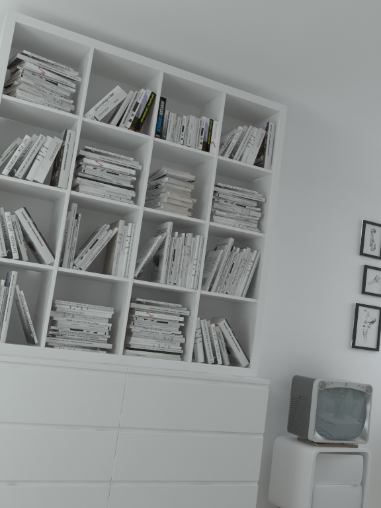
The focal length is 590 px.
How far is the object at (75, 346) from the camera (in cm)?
292.4
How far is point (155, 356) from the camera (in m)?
3.128
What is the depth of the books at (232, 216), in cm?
341.6
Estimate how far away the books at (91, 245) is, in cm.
299.1
